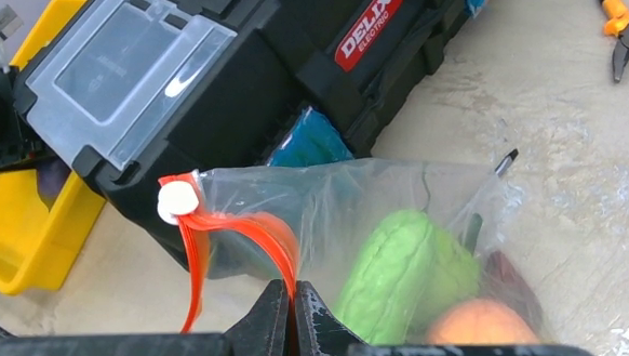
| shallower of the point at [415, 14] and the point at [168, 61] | the point at [168, 61] |
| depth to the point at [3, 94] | 43.8 cm |
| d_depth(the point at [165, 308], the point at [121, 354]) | 42.3 cm |
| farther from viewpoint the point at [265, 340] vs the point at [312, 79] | the point at [312, 79] |
